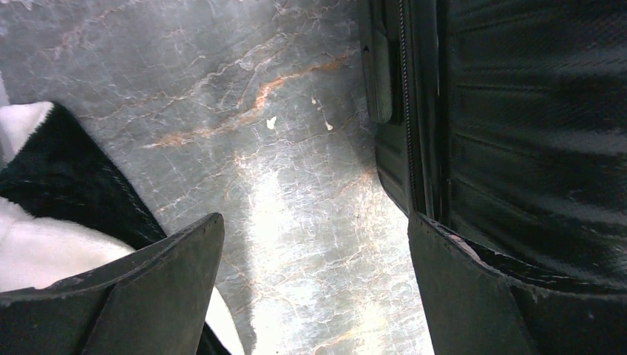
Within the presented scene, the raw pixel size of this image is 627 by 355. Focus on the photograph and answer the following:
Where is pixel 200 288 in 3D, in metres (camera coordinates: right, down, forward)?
(-0.044, 0.041, 0.119)

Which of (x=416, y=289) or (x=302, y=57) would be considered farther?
(x=416, y=289)

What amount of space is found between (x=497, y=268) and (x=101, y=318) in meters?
0.093

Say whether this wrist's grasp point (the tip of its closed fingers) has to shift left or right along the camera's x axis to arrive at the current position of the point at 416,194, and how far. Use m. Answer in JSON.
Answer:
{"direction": "right", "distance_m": 0.056}

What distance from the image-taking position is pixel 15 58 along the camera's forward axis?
218 millimetres

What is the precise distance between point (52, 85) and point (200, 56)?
0.349ft

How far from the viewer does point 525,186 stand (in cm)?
11.9

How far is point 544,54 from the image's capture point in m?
0.103

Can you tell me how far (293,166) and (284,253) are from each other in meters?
0.085

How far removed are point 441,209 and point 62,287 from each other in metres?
0.158

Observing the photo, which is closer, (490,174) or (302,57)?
(490,174)

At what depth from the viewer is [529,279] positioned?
7.4 centimetres

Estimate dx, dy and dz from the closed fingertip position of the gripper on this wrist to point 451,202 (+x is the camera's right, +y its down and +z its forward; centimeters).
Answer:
(7.0, -0.6, 1.3)

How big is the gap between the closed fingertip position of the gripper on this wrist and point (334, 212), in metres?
0.146

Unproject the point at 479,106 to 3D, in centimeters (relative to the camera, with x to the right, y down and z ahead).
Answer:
(6.8, -3.0, 13.3)

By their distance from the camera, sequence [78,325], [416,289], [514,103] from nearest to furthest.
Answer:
1. [78,325]
2. [514,103]
3. [416,289]

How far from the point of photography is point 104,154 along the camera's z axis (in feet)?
0.800

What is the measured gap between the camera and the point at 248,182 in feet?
0.892

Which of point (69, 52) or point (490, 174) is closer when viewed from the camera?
point (490, 174)

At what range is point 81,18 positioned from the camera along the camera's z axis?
0.712ft

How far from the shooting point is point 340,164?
0.281m

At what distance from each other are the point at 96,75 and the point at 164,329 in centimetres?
21.5

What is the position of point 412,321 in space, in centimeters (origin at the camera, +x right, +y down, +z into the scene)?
(10.3, 15.7, 35.0)

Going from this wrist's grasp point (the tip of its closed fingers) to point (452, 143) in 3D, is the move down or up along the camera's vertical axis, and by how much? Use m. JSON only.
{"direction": "up", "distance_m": 0.036}

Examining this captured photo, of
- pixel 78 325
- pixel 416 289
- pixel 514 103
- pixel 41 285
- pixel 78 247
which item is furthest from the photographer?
pixel 416 289

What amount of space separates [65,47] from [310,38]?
173 mm

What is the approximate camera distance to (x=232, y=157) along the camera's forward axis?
26.3 centimetres
